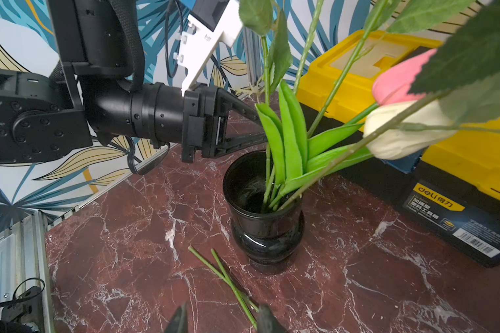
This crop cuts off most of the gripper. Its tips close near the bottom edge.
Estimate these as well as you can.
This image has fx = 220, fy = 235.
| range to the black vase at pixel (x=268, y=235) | 26.3 cm |
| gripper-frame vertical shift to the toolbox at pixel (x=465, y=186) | 2.5 cm down |
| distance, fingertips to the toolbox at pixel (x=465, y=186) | 33.5 cm |
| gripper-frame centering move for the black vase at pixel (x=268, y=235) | 5.5 cm to the right / 7.5 cm down |
